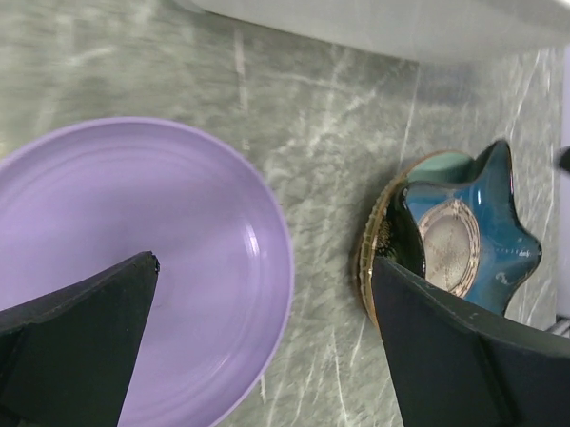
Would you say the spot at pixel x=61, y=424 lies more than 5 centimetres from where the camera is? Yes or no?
Yes

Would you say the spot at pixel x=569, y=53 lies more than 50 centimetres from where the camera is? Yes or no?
Yes

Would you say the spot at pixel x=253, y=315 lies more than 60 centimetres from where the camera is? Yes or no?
No

